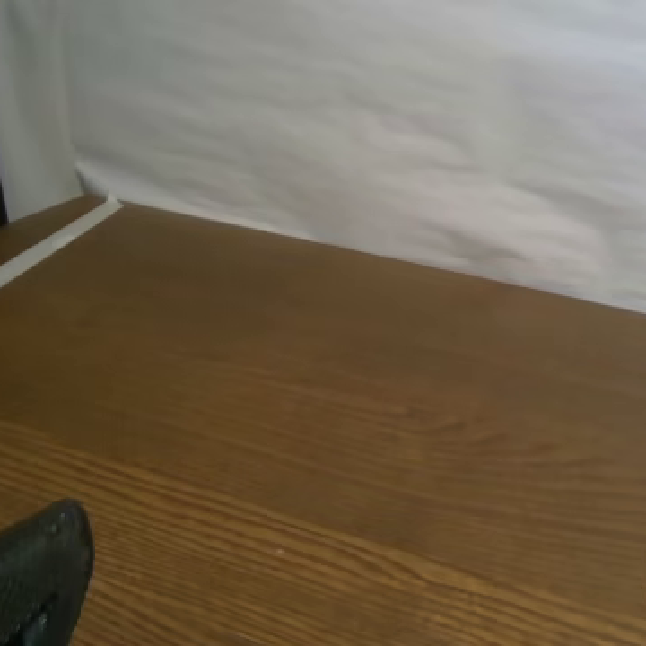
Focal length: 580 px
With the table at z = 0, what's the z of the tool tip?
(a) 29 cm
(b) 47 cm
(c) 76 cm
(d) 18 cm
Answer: d
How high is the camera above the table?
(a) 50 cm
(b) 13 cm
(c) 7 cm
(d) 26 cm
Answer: d
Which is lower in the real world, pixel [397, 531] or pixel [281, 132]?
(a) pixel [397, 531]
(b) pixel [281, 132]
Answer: a
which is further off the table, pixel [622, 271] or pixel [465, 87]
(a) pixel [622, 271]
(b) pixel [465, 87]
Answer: b
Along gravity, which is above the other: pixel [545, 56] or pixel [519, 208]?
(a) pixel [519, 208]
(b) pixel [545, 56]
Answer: b
